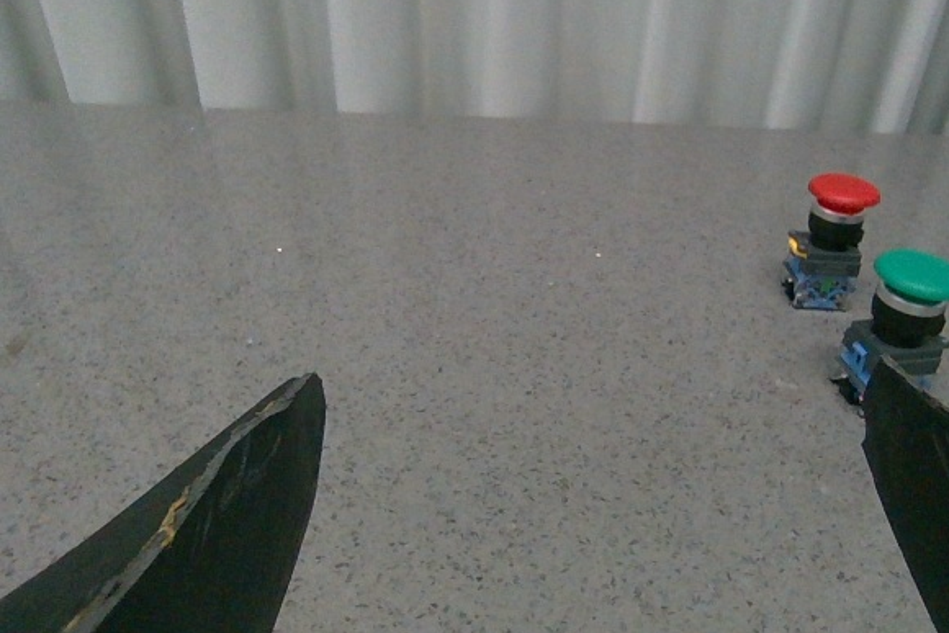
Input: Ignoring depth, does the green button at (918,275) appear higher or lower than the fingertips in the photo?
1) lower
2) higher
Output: 2)
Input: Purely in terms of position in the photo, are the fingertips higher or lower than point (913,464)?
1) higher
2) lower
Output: 1)
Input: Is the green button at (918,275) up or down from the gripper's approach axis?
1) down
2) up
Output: 1)
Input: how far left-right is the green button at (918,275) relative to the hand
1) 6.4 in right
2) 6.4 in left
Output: 1)
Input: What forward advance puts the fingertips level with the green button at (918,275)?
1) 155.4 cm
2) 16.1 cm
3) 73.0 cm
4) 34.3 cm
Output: 2)
